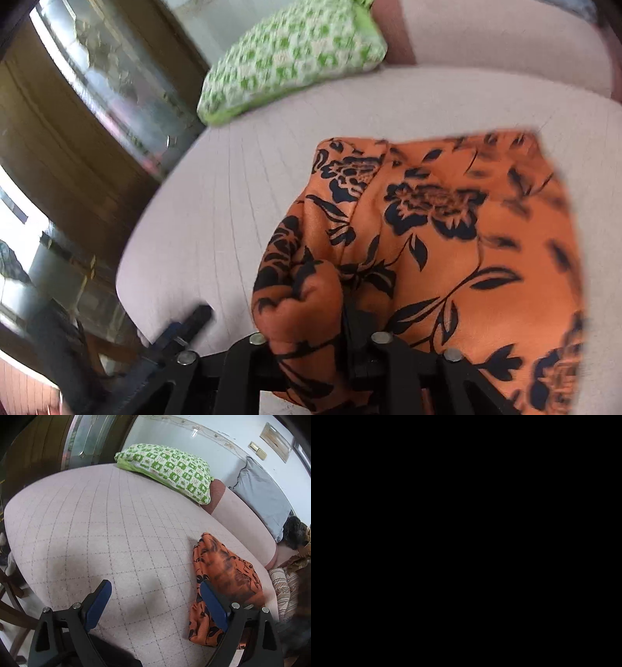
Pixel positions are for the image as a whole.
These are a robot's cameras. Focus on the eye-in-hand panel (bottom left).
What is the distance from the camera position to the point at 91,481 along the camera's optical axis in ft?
1.01

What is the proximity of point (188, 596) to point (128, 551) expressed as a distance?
13.1 cm

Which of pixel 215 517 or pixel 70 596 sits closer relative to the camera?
pixel 70 596

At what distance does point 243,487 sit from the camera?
56.9 centimetres

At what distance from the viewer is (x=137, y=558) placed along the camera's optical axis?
7.76 inches

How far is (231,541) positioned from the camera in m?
0.49

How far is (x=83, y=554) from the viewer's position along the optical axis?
15.8 centimetres

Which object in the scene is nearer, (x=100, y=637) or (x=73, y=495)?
(x=100, y=637)

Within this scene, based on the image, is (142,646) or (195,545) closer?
(142,646)

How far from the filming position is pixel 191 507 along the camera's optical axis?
19.80 inches

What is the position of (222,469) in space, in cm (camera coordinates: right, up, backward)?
(51.2, 60.0, -65.4)

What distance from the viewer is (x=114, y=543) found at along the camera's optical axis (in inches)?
7.75

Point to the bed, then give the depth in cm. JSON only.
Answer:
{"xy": [117, 531], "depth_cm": 21.6}

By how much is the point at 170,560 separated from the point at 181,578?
1.68 inches

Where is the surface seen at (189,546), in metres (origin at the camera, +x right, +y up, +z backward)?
(0.086, 0.003, -0.289)

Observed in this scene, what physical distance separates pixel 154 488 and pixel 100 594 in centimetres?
46.2

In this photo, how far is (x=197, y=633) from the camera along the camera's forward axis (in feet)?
0.43

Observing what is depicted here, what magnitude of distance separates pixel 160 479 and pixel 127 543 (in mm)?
410
